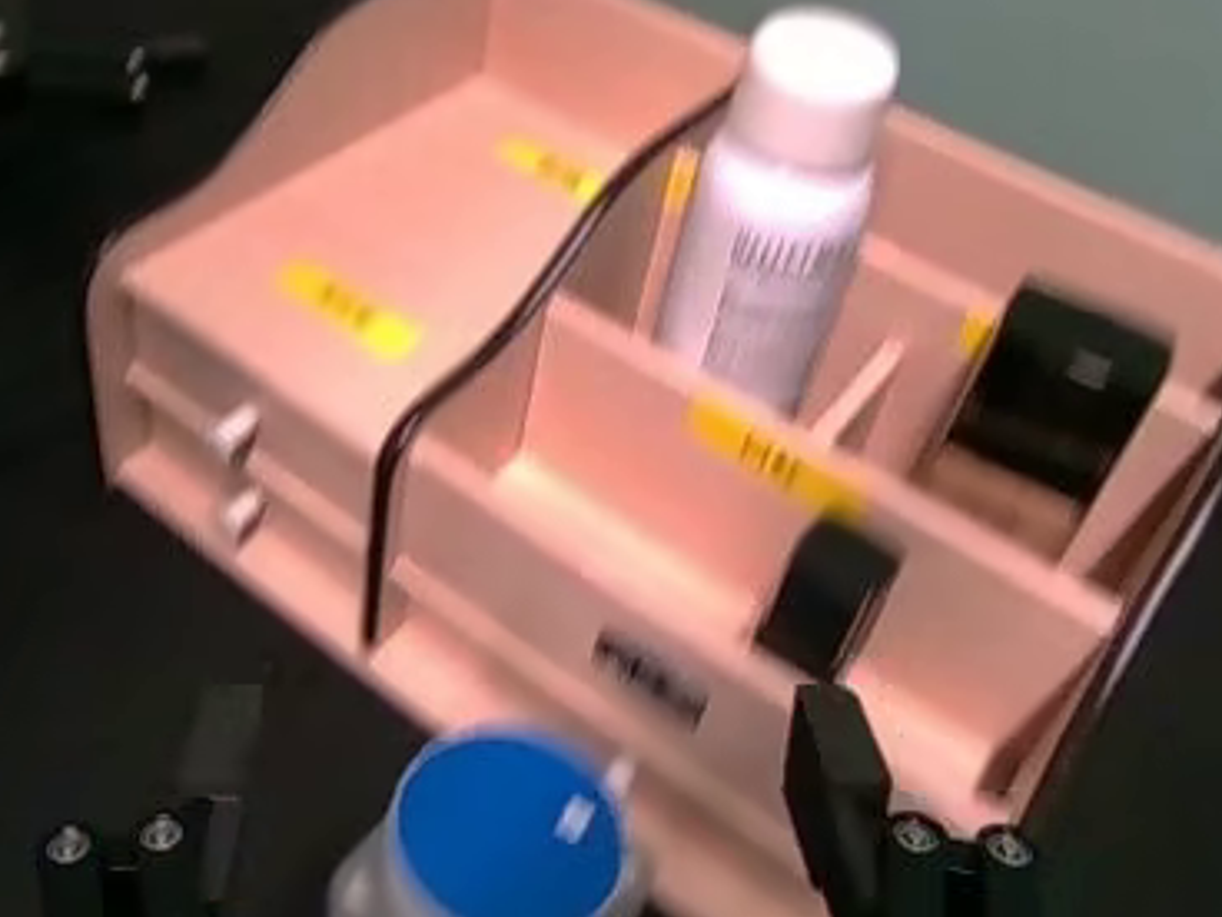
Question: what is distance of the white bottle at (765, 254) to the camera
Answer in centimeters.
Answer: 31 cm

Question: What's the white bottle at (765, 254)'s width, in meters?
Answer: 0.04 m

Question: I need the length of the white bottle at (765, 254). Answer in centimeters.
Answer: 10 cm

